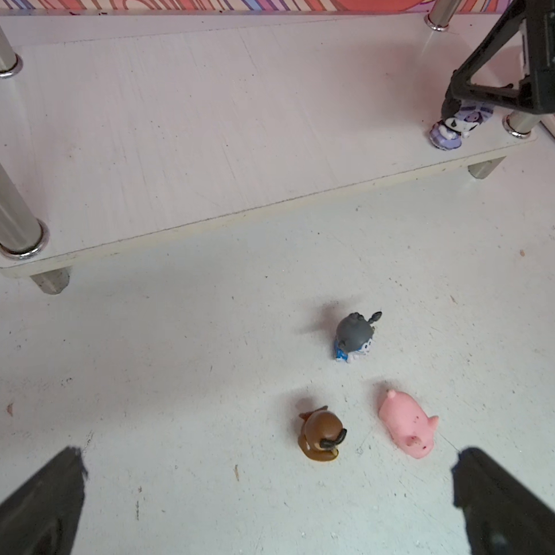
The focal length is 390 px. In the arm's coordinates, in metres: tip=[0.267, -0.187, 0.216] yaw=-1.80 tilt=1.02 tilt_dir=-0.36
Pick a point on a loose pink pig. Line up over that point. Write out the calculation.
Loose pink pig: at (410, 422)
Going straight down, the gripper lands at: (207, 488)
Error right in the image ≈ 0.145 m
Error up in the image ≈ 0.040 m
Image right, in the arm's axes = (cos(yaw), sin(yaw)) = (cos(-1.80), sin(-1.80)) = (-0.227, -0.974)
Image up, in the arm's axes = (-sin(yaw), cos(yaw)) = (0.974, -0.227)
Move = error right × image right + error up × image up = 0.145 × (-0.227, -0.974) + 0.040 × (0.974, -0.227) = (0.006, -0.150) m
Goal = tip + move = (0.267, -0.187) + (0.006, -0.150) = (0.273, -0.337) m
Distance to move = √(0.006² + (-0.150)²) = 0.150 m
Lined up before moving (within 0.02 m)? 0.150 ≥ 0.02, so no
